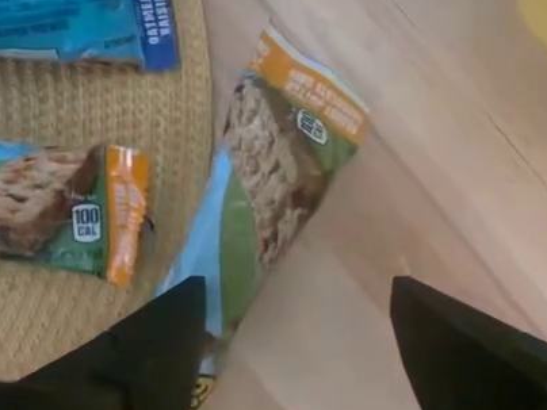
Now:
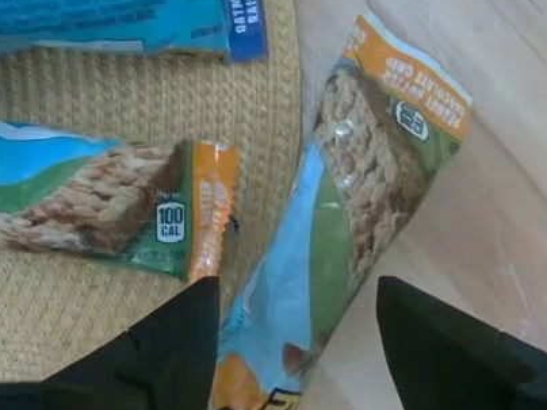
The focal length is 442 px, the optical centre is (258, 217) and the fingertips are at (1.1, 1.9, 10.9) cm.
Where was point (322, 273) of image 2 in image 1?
[231, 266]
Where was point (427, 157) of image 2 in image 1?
[325, 160]
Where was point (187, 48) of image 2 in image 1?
[102, 57]
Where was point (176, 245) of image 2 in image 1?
[93, 244]
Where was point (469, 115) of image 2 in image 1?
[365, 123]
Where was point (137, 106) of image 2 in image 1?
[55, 111]
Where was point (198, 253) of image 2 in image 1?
[115, 252]
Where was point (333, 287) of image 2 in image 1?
[242, 277]
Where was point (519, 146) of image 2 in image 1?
[406, 151]
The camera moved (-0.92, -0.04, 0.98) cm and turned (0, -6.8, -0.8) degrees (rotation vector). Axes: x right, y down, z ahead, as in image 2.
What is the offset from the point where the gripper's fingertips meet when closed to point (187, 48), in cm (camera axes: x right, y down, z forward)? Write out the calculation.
Match in image 1: (102, 57)
Lens distortion: small
Corrected for the turn = (102, 57) rotated by (0, 6.8, 0.8) degrees = (161, 61)
Parallax in x = 161 − 187 = -26 px
Pixels from centre = 161 − 258 = -97 px
Depth = (focal length × move right − pixels from centre × move ahead) ÷ parallax = (442 × (-0.92) − (-97) × 0.98) ÷ (-26) = (-406.64 − (-95.06)) ÷ (-26) = -311.58 ÷ (-26) = 12.0 cm
Right of the camera = (x − centre x) × depth ÷ focal length = (187 − 258) × 12.0 ÷ 442 = -1.9 cm
Down from the camera = (y − centre y) × depth ÷ focal length = (48 − 217) × 12.0 ÷ 442 = -4.6 cm
From the fingertips = (right, down, depth) − fingertips = (-1.9, -4.6, 12.0) − (1.1, 1.9, 10.9) = (-3.0, -6.5, 1.1) cm
Would closing now pinch that exact spot? no
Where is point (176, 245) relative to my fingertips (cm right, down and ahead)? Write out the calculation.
Match in image 1: (93, 244)
Lens distortion: small
Corrected for the turn = (93, 244) rotated by (0, 6.8, 0.8) degrees = (150, 241)
Parallax in x = 150 − 176 = -26 px
Pixels from centre = 150 − 258 = -108 px
Depth = (focal length × move right − pixels from centre × move ahead) ÷ parallax = (442 × (-0.92) − (-108) × 0.98) ÷ (-26) = (-406.64 − (-105.84)) ÷ (-26) = -300.8 ÷ (-26) = 11.6 cm
Right of the camera = (x − centre x) × depth ÷ focal length = (176 − 258) × 11.6 ÷ 442 = -2.2 cm
Down from the camera = (y − centre y) × depth ÷ focal length = (245 − 217) × 11.6 ÷ 442 = 0.7 cm
From the fingertips = (right, down, depth) − fingertips = (-2.2, 0.7, 11.6) − (1.1, 1.9, 10.9) = (-3.3, -1.2, 0.7) cm
Would closing now pinch that exact spot? maybe
